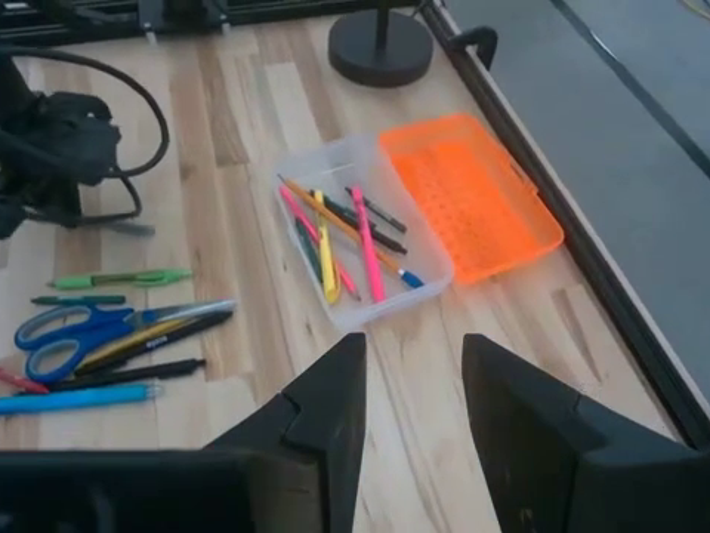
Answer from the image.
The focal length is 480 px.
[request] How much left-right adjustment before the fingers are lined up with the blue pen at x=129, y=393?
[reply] left 8.6 inches
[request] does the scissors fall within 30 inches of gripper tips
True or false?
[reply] true
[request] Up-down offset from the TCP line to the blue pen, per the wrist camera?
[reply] down 7.5 inches
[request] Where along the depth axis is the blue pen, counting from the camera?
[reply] 16.3 inches
